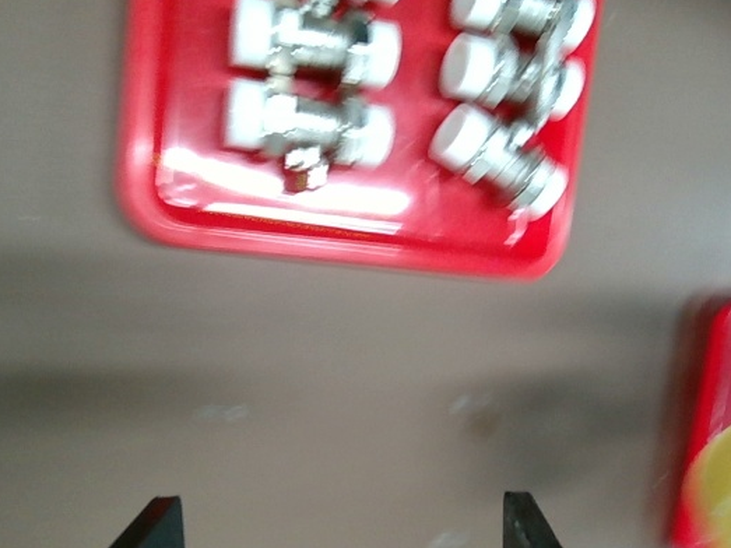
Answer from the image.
> the point at (386, 366) further from lens than the point at (290, 65)
Return a boolean.
true
> Distance of the point at (113, 519) from the lens? Reply in plain English.
Depth: 36.9 cm.
> What is the depth value of the point at (155, 119)? Reply in plain English.
About 33.6 cm.
> From this vantage point, how far off is the point at (604, 185)? Reply in plain English.
Somewhere near 49.4 cm.
> Checking: how far is the point at (359, 78) from my camera right now? Reply in plain English.
The depth is 36.5 cm.
